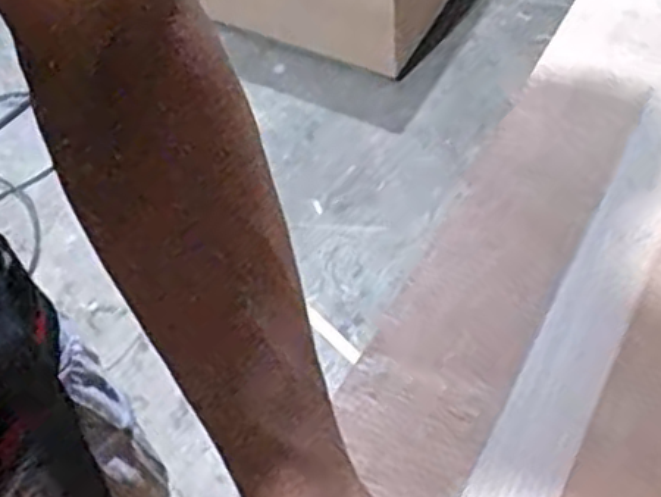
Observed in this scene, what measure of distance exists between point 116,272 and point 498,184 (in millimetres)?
307

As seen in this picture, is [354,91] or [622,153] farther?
[354,91]

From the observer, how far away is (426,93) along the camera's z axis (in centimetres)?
196.1

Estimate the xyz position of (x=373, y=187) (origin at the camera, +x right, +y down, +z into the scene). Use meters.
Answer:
(0.089, -0.126, 1.836)

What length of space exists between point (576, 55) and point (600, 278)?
214mm

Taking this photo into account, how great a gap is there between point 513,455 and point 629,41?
364 mm

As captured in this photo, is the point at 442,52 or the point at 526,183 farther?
the point at 442,52

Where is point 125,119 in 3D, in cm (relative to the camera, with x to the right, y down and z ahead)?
(-7.9, -5.0, 34.7)

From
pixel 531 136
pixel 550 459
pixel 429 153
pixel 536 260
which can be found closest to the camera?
pixel 550 459

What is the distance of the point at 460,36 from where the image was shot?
2.010 metres

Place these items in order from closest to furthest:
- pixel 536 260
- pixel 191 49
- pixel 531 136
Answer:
pixel 191 49 → pixel 536 260 → pixel 531 136

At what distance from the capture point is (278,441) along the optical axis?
364 millimetres

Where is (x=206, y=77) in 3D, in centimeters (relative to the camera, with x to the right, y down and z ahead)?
(-4.9, -6.7, 35.1)

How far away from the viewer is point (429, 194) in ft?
5.937

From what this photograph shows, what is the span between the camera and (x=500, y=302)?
0.549 metres

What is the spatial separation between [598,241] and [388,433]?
7.46 inches

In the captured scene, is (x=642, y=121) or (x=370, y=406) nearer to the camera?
(x=370, y=406)

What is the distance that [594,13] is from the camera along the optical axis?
0.718m

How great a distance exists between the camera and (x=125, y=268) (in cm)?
37.9

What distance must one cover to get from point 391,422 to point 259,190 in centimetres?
18.5

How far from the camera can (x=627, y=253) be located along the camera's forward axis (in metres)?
0.568

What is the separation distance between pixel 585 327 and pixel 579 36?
0.904 ft

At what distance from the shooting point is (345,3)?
6.164ft
